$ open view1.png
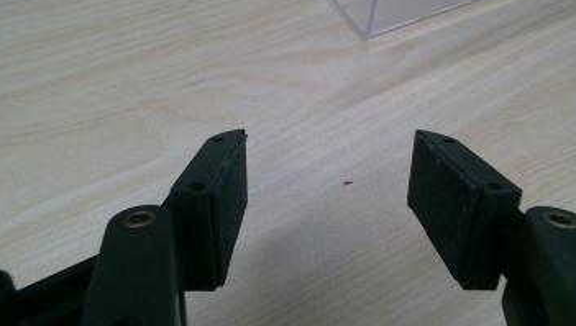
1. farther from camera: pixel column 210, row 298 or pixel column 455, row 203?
pixel column 210, row 298
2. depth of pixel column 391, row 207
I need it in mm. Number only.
130
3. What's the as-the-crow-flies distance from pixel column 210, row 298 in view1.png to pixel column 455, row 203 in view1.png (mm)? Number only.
80
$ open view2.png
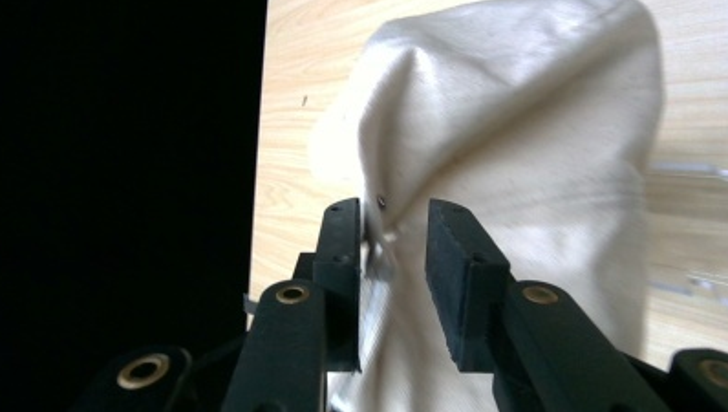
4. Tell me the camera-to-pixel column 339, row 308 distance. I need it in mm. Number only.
79
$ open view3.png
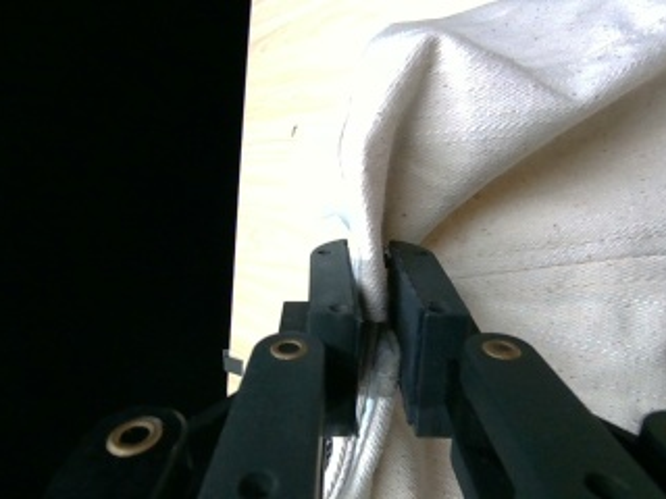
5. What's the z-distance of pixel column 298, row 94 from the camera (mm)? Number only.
515
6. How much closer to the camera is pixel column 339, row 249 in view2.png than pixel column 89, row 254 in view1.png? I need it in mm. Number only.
40
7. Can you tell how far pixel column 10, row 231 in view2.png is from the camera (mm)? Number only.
728
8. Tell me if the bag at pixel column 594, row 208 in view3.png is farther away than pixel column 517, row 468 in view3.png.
yes
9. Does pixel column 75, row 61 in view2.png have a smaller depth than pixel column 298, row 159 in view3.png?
no
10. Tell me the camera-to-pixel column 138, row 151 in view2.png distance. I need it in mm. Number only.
852
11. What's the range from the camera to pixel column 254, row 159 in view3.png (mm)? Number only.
579
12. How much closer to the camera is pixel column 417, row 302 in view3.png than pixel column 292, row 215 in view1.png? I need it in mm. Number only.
47
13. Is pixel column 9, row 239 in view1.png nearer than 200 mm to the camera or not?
yes
